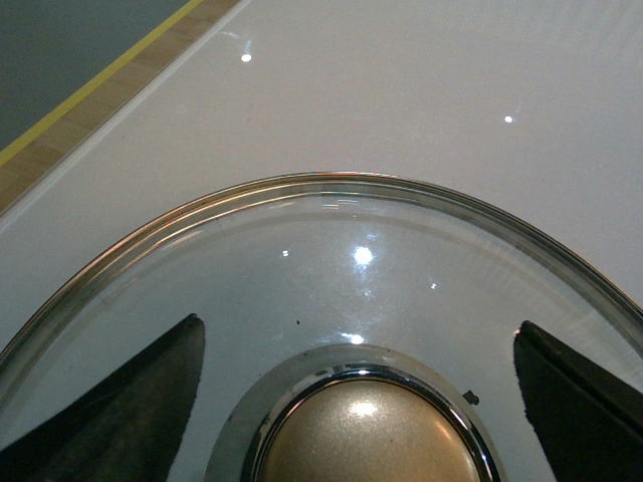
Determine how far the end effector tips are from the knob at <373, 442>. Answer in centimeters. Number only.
2.8

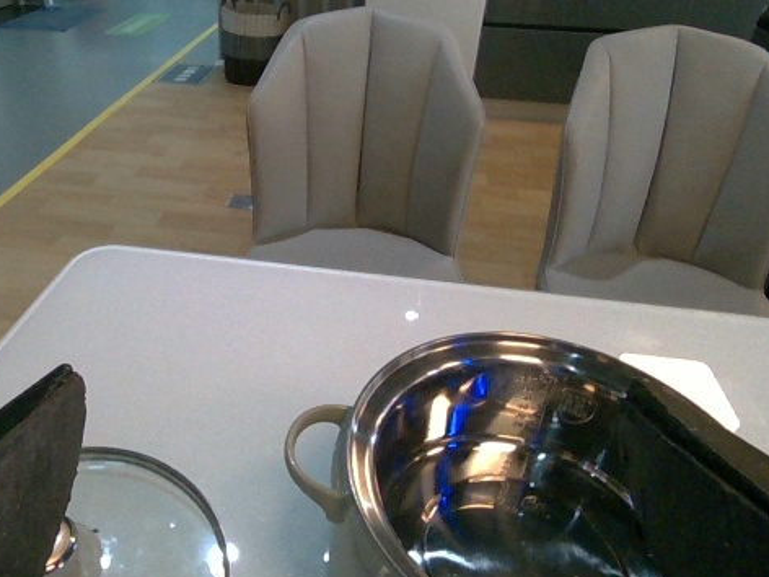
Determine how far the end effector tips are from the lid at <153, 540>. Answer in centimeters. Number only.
44.1

